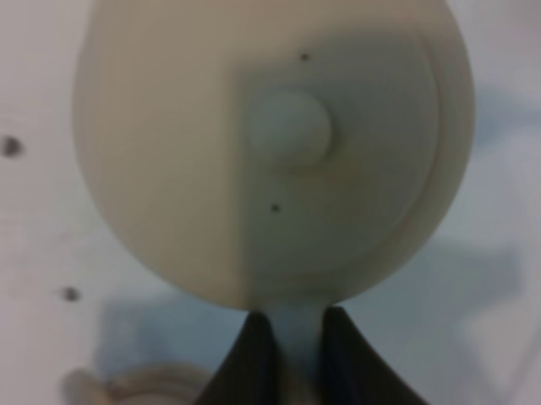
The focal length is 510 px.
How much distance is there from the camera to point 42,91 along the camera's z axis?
20.9 centimetres

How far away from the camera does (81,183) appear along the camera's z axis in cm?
21.0

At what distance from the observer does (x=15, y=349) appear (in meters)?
0.195

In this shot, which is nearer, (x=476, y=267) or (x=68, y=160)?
(x=68, y=160)

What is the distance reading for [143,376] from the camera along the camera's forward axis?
0.205 meters

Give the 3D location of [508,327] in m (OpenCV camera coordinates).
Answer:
(0.124, 0.065, 0.272)

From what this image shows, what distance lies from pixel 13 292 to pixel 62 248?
0.077 ft

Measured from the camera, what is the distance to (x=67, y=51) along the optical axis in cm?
21.3

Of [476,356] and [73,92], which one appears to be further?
[476,356]

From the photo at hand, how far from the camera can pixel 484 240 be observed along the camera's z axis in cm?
27.2

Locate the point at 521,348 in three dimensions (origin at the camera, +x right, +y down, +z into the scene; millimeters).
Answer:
(131, 76, 274)

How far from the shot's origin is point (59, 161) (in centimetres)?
20.8

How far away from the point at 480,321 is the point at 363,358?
0.199 m

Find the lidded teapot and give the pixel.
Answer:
[170, 152]

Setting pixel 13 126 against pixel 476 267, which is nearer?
pixel 13 126

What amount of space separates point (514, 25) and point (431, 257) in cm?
14.5

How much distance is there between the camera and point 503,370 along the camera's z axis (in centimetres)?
26.9

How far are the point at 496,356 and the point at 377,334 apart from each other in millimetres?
72
